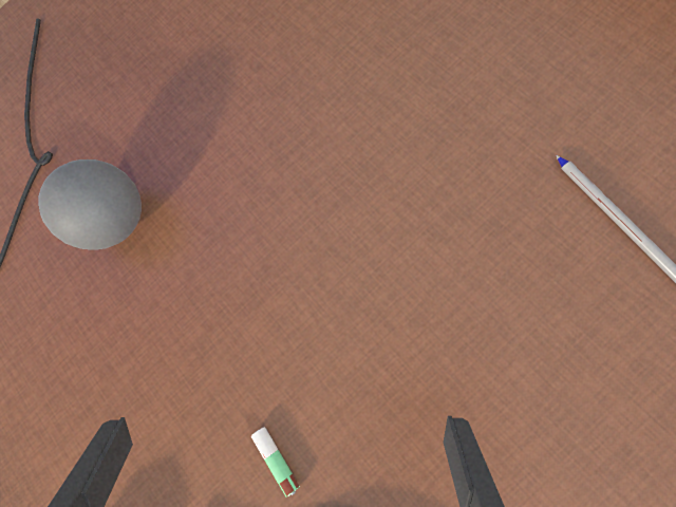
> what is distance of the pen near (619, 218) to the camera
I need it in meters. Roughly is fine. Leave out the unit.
0.28
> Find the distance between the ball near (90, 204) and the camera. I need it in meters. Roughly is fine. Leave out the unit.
0.30
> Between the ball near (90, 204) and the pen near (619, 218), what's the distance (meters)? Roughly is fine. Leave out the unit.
0.35
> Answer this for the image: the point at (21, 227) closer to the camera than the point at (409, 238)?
no
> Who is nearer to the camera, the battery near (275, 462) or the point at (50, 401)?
battery near (275, 462)
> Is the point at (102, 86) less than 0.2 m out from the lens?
no
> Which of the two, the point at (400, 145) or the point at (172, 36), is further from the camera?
point at (172, 36)
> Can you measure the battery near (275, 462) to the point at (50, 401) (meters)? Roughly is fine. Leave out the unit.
0.19
